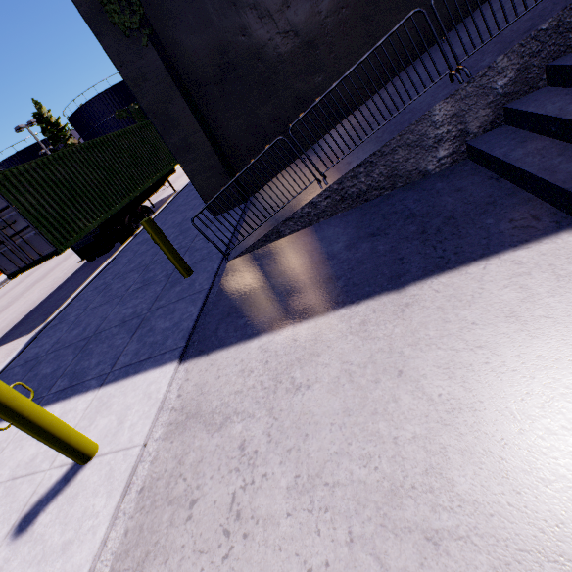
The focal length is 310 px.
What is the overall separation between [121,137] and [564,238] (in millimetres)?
15703

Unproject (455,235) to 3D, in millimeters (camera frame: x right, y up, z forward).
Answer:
(1752, 519, 3178)

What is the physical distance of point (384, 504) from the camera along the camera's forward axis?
1.70 meters

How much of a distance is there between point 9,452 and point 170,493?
291 cm

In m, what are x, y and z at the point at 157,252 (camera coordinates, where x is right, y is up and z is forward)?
(-3.33, 0.88, 8.21)

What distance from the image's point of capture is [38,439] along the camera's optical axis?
281 centimetres

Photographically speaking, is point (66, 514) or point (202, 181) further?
point (202, 181)

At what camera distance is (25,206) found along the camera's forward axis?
28.7 ft

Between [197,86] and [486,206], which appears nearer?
[486,206]

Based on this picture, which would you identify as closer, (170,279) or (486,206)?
(486,206)

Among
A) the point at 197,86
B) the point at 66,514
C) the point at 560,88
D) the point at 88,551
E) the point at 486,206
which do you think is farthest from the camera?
the point at 197,86

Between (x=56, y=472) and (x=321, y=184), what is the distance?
482 cm

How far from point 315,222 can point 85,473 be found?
4159 mm

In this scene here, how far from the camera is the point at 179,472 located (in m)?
2.51

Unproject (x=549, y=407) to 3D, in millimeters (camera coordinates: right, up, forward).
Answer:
(1444, -666, 1677)

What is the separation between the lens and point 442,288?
2.71 m

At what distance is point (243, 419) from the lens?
2.62 metres

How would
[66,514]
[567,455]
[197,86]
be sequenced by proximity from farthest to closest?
[197,86]
[66,514]
[567,455]

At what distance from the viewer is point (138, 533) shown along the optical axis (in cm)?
227

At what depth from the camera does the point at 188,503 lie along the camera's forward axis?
226 cm

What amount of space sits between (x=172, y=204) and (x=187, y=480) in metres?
12.7

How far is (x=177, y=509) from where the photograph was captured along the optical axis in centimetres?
227

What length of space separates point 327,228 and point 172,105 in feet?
15.8
